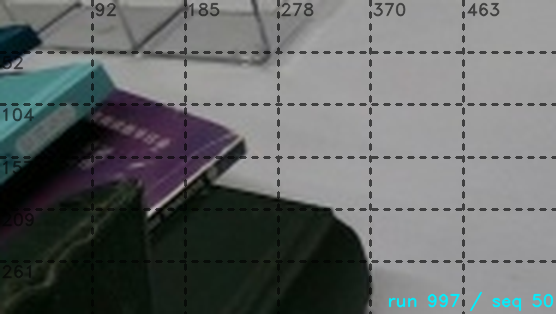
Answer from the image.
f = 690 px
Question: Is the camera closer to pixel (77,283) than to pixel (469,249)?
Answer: yes

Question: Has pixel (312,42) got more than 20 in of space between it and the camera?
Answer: no

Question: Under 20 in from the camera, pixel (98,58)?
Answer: yes

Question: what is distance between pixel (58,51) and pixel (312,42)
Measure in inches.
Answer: 5.7 in

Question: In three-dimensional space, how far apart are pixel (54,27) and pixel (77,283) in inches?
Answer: 14.0 in

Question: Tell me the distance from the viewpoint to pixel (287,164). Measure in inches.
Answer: 10.3 in

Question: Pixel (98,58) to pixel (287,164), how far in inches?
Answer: 6.1 in

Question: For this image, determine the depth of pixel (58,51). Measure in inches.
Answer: 15.3 in

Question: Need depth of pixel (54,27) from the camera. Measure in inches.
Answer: 16.1 in

